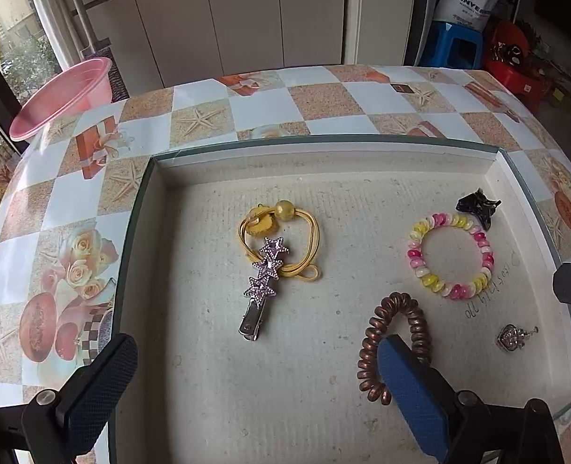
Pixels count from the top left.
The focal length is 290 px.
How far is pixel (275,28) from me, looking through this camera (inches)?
around 41.8 inches
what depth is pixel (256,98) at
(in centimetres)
around 28.2 centimetres
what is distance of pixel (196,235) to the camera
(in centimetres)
around 19.0 centimetres
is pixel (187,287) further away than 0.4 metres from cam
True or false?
false
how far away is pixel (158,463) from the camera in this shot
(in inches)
around 4.3 inches
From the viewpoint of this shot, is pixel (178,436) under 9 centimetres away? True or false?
false
